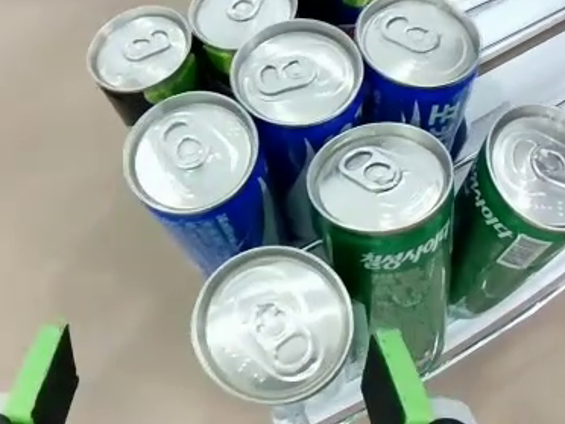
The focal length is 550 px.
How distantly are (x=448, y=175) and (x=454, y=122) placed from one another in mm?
61

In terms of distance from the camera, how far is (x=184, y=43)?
0.794 feet

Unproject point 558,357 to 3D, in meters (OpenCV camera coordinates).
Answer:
(0.164, 0.086, 0.287)

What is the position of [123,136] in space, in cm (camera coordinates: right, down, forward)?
(-11.3, -5.4, 37.6)

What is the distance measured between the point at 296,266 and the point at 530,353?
19.1cm

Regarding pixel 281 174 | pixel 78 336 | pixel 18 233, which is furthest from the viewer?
pixel 18 233

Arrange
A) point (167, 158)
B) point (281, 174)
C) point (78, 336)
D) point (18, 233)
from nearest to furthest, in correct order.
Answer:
point (167, 158) < point (281, 174) < point (78, 336) < point (18, 233)

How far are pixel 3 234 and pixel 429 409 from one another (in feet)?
1.117

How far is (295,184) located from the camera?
0.232 m

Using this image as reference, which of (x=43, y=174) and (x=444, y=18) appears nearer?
(x=444, y=18)

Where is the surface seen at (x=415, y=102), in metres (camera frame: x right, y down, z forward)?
(0.054, -0.043, 0.211)

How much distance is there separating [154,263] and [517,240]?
225 millimetres

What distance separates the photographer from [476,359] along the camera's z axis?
294 mm

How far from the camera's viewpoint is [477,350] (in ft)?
0.971

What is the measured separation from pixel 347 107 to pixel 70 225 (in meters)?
0.232

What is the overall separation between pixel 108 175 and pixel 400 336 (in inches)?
11.03

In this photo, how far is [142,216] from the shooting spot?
0.351 m

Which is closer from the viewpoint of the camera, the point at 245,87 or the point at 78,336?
the point at 245,87

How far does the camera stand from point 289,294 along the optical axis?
176mm

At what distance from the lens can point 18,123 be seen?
0.393 metres

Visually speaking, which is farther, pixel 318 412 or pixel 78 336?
pixel 78 336

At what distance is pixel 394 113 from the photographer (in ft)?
0.720

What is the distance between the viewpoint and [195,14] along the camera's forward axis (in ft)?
0.813
